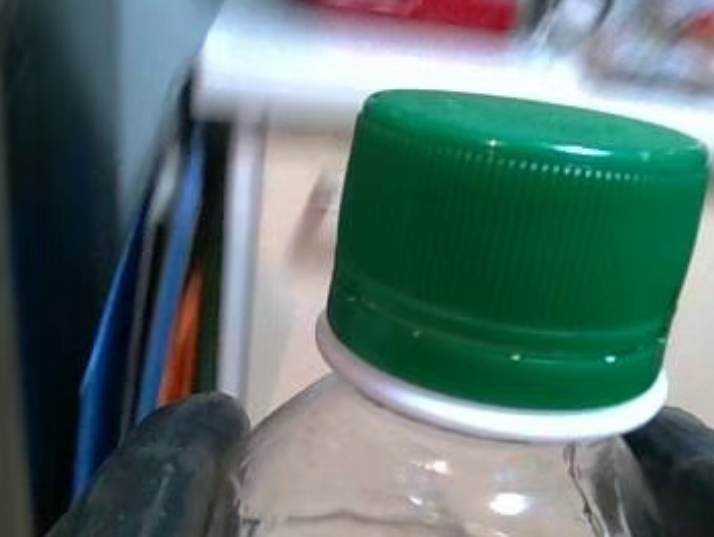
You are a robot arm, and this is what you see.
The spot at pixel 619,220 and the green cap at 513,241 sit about 0.3 inches from each other.
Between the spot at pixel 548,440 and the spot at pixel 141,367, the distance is 20.5 inches.
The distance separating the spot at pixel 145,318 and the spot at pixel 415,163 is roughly 20.0 inches.
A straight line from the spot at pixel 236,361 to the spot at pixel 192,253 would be 3.7 inches long.
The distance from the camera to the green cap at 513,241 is 2.4 inches.
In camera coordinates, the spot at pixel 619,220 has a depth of 2.4 inches.
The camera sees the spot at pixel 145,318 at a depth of 21.6 inches.
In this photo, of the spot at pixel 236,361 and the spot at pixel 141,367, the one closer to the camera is the spot at pixel 141,367.
